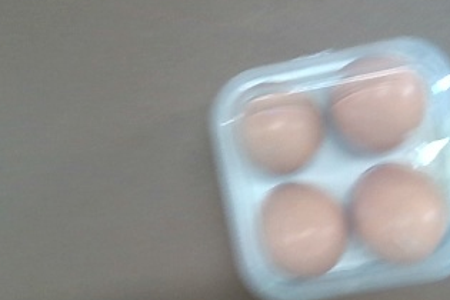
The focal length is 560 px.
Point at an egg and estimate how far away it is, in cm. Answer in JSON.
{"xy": [399, 206], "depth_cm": 22.7}
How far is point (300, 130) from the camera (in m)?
0.233
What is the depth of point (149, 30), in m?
0.290
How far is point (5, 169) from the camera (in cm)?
29.4
